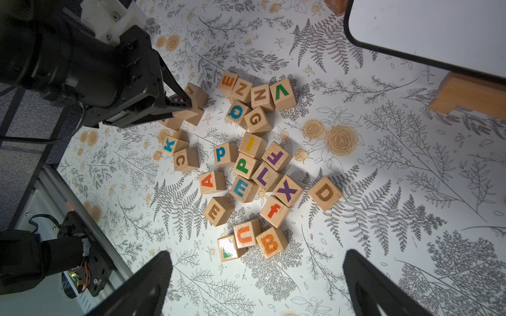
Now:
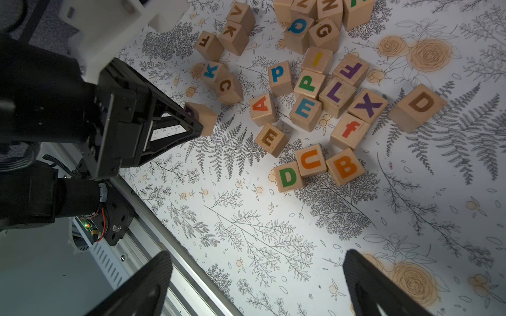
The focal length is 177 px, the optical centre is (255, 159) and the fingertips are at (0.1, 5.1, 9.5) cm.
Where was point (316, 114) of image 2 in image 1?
[249, 193]
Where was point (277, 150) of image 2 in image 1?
[222, 220]
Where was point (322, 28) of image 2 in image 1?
[254, 116]
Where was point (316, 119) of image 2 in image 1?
[252, 195]
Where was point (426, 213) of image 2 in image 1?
[337, 281]
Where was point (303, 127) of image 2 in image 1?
[241, 201]
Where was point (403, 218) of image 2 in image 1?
[320, 284]
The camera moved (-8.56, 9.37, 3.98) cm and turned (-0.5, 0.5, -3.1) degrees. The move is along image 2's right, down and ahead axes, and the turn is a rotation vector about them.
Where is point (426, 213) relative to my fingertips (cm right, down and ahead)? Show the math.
In image 1: (337, 281)
Lens distortion: small
Corrected for the turn = (337, 281) rotated by (0.5, -0.5, 3.1) degrees = (328, 282)
Parallax in x = 328 - 426 = -98 px
Pixels from centre = 328 - 255 = 73 px
Depth = (focal length * move right - pixels from centre * move ahead) / parallax = (177 * (-8.56) - 73 * 3.98) / (-98) = (-1515.12 - 290.54) / (-98) = -1805.66 / (-98) = 18.4 cm
Right of the camera: about 17.8 cm
Down from the camera: about 5.3 cm
Offset = (right, down, depth) - fingertips = (17.8, 5.3, 18.4) - (0.1, 5.1, 9.5) = (17.7, 0.2, 8.9) cm
Is that point where the fingertips would close? no
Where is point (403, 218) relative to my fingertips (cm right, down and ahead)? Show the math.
In image 1: (320, 284)
Lens distortion: small
Corrected for the turn = (320, 284) rotated by (0.5, -0.5, 3.1) degrees = (311, 285)
Parallax in x = 311 - 403 = -92 px
Pixels from centre = 311 - 255 = 56 px
Depth = (focal length * move right - pixels from centre * move ahead) / parallax = (177 * (-8.56) - 56 * 3.98) / (-92) = (-1515.12 - 222.88) / (-92) = -1738 / (-92) = 18.9 cm
Right of the camera: about 15.8 cm
Down from the camera: about 5.9 cm
Offset = (right, down, depth) - fingertips = (15.8, 5.9, 18.9) - (0.1, 5.1, 9.5) = (15.7, 0.8, 9.4) cm
Is that point where the fingertips would close? no
